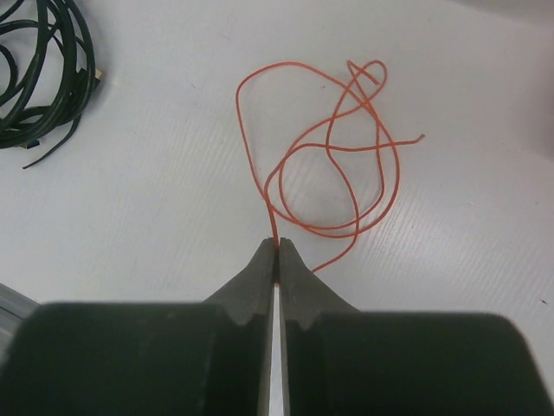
Is the surface at (x=404, y=120) nearer the camera than the surface at (x=136, y=298), or is it the reverse?
Answer:
The surface at (x=404, y=120) is nearer the lens.
Is the surface at (x=151, y=146) nearer the camera than the surface at (x=464, y=146), or is it the reverse?
Answer:
The surface at (x=464, y=146) is nearer the lens.
What depth would a depth sensor at the camera report for the surface at (x=324, y=225)?
Answer:
Somewhere near 0.25 m.
Need depth of the surface at (x=343, y=143) from the camera.
Answer:
About 0.24 m from the camera.
What's the depth to the surface at (x=42, y=130)?
Answer:
The camera is 0.26 m from the surface at (x=42, y=130).
What's the distance between the surface at (x=404, y=120) and the surface at (x=464, y=146)?
Answer:
Looks like 0.04 m.
